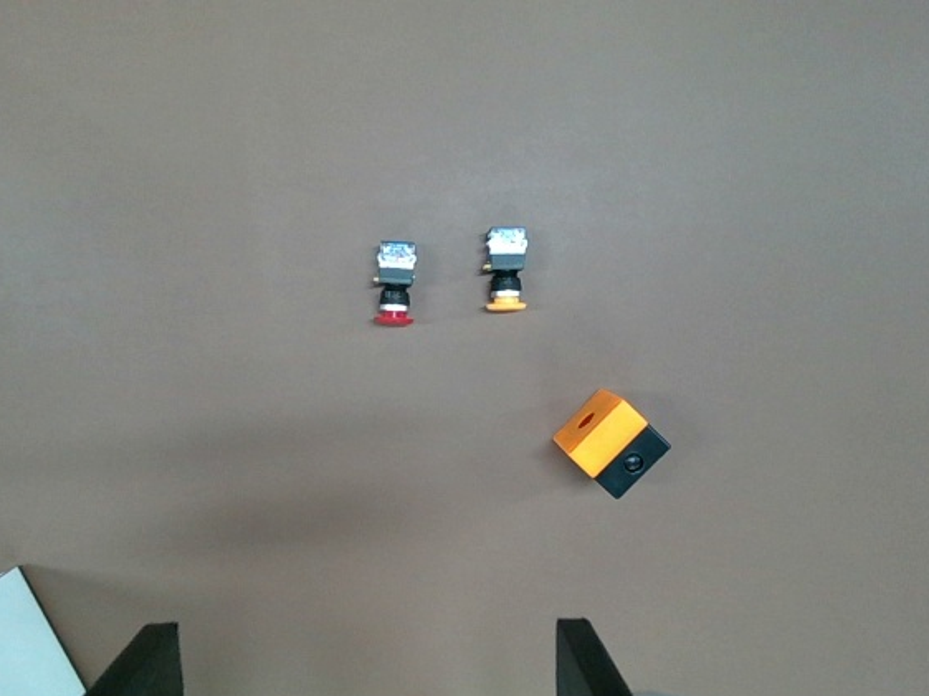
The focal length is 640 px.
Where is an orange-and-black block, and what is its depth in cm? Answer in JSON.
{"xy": [607, 437], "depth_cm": 58.4}
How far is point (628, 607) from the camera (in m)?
0.69
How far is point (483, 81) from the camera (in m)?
0.61
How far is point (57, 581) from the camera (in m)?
0.69
